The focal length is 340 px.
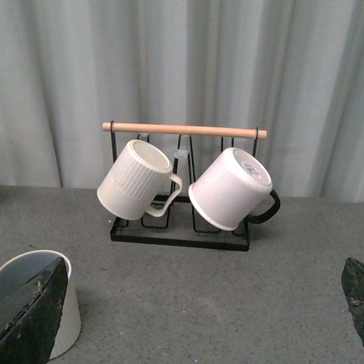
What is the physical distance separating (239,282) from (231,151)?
0.18m

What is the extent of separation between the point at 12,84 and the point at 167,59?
275mm

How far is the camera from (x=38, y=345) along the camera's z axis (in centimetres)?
7.9

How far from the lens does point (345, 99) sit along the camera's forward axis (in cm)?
62.6

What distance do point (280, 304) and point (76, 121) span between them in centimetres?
47.4

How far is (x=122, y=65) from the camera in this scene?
22.73 inches

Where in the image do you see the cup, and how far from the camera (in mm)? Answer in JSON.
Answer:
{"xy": [67, 323], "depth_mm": 356}

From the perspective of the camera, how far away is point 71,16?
0.54 metres

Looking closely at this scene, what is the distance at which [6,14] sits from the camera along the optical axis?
0.52 m

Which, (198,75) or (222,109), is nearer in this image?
(198,75)

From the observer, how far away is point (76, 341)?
1.261ft

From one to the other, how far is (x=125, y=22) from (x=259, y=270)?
1.459 feet

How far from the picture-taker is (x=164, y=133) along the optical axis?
1.692 ft

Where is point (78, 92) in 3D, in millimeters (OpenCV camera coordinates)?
(-188, -162, 601)

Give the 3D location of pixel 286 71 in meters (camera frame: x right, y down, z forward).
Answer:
(0.188, -0.199, 0.613)

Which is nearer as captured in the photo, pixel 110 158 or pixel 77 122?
pixel 110 158

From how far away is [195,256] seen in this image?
519 millimetres

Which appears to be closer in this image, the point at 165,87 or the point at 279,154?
the point at 165,87
